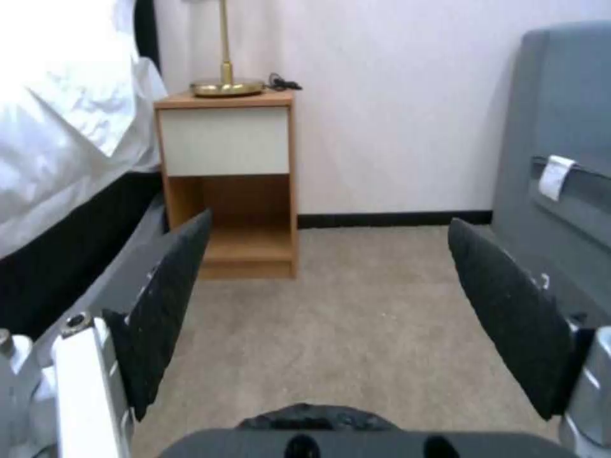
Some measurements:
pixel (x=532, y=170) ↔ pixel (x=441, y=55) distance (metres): 0.435
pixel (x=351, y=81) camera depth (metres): 1.169
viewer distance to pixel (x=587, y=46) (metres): 0.987
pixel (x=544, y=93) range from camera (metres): 1.030
